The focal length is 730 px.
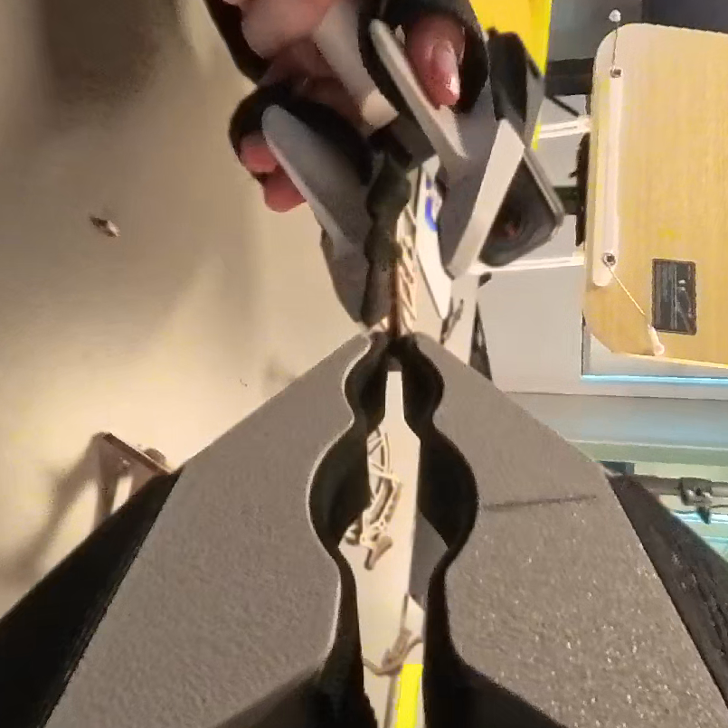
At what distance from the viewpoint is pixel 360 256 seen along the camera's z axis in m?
0.22

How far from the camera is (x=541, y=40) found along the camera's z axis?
690 millimetres

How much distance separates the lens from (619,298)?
64.4 centimetres

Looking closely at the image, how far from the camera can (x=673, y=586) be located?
0.252ft

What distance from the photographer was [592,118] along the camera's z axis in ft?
2.27

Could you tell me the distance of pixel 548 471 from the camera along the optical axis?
0.311 ft

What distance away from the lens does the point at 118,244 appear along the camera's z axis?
25.2cm
